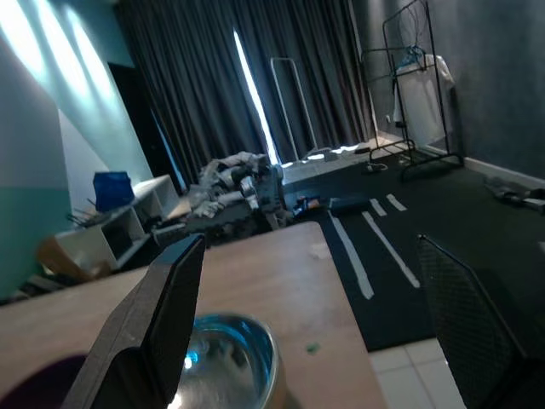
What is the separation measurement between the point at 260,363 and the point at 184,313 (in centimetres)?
22.9

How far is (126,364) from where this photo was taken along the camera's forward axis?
64mm

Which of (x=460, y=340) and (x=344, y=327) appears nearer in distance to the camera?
(x=460, y=340)

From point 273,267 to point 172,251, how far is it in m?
0.46

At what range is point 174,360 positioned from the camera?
3.03 inches

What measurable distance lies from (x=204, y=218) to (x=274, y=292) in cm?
139.1

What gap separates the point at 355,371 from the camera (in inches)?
12.11

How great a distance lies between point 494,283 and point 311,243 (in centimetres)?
51.0

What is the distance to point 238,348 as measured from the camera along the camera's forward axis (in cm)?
31.0

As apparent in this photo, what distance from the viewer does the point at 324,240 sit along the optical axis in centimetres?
58.2

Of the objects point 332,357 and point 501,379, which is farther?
point 332,357

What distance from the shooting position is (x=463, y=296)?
0.08 metres

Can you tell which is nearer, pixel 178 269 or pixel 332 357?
pixel 178 269

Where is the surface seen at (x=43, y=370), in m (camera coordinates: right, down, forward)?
(-0.218, 0.160, 0.326)

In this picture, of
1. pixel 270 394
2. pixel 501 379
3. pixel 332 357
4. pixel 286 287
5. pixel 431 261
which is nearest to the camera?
pixel 501 379

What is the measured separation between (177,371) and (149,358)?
0.01 metres

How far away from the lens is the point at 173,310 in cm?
7.9

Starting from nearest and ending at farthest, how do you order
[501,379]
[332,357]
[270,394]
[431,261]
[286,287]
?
[501,379] < [431,261] < [270,394] < [332,357] < [286,287]

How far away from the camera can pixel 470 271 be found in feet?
0.27

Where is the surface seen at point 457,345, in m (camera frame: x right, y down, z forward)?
(0.046, 0.036, 0.086)

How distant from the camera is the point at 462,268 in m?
0.09

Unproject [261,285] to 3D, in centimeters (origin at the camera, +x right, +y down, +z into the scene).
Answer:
(-1.7, 12.1, 49.8)

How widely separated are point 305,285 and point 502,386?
1.327 ft
